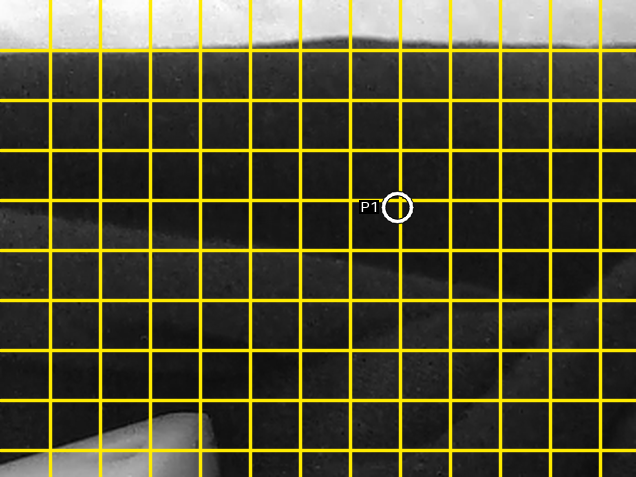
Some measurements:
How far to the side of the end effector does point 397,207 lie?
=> 0.4 centimetres left
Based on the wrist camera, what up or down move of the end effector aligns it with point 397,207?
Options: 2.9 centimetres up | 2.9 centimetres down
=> 2.9 centimetres up
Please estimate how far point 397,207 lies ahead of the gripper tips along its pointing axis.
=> 1.3 centimetres
